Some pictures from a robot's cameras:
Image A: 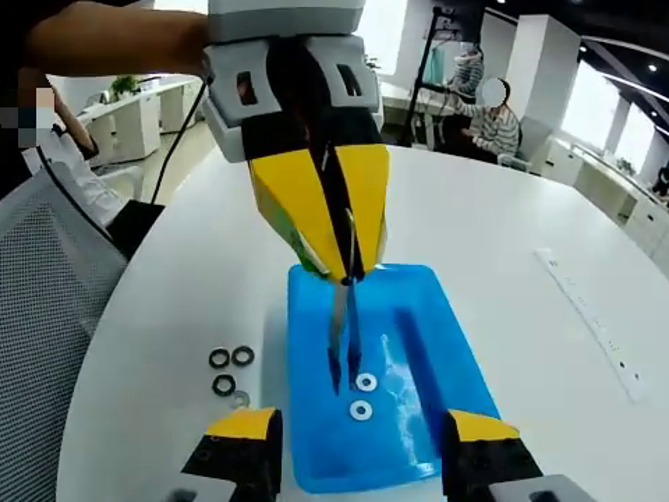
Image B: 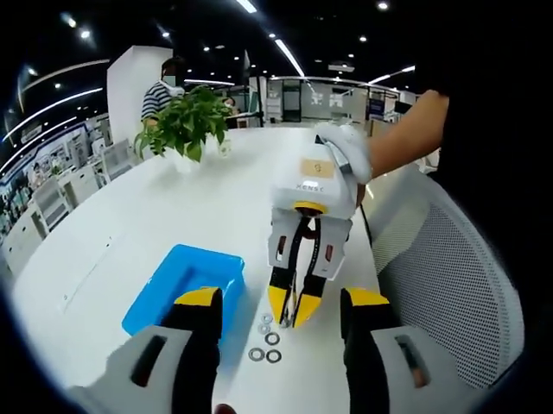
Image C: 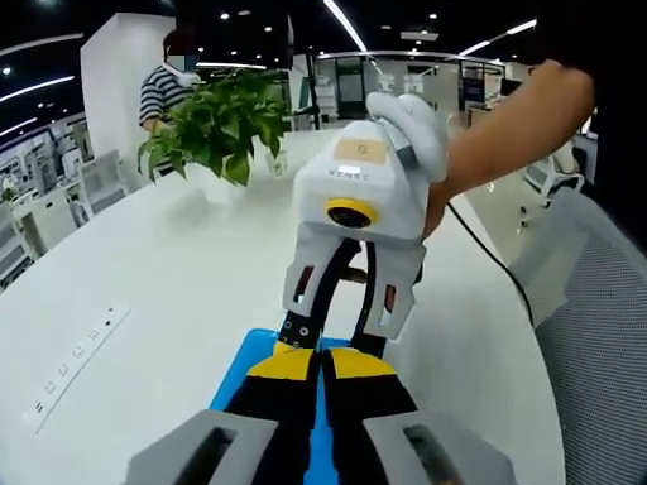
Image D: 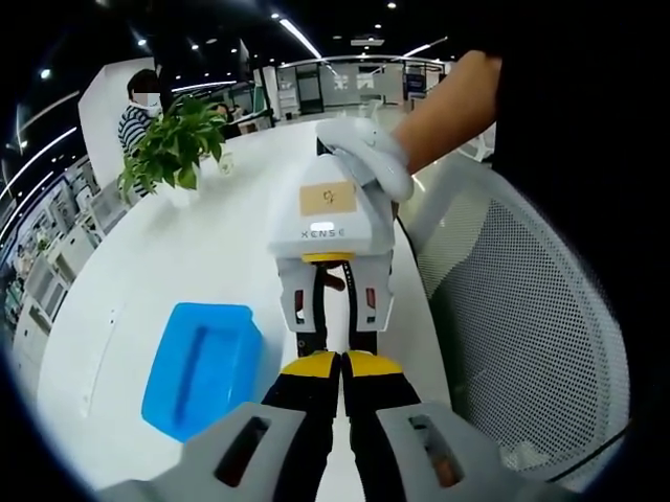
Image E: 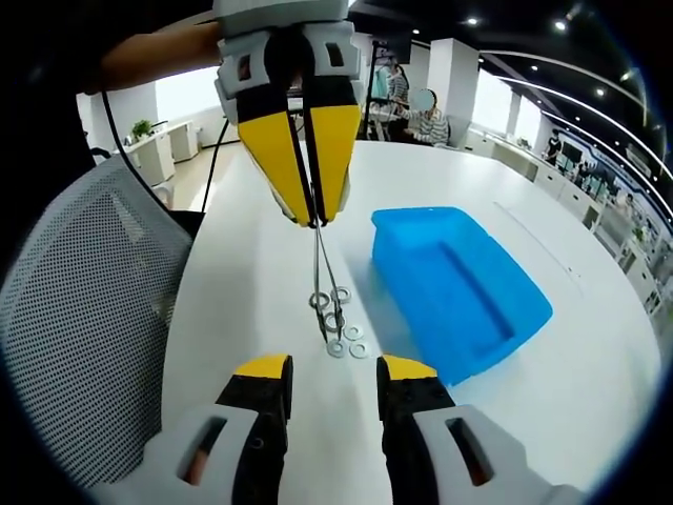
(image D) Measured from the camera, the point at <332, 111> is 5.245 m away.
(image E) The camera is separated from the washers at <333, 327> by 0.173 m.
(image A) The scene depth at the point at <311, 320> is 0.253 m.
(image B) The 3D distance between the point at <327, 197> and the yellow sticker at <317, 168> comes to 0.023 m.
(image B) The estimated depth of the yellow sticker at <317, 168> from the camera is 0.128 m.
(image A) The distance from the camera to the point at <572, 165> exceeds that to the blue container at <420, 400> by 2.041 m.
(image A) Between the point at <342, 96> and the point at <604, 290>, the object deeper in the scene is the point at <604, 290>.
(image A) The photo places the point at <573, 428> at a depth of 0.163 m.
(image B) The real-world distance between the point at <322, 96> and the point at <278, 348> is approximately 6.442 m.
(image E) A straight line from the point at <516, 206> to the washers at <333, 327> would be 0.537 m long.
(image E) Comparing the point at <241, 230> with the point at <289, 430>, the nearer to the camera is the point at <289, 430>.
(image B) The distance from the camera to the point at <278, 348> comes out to 0.173 m.
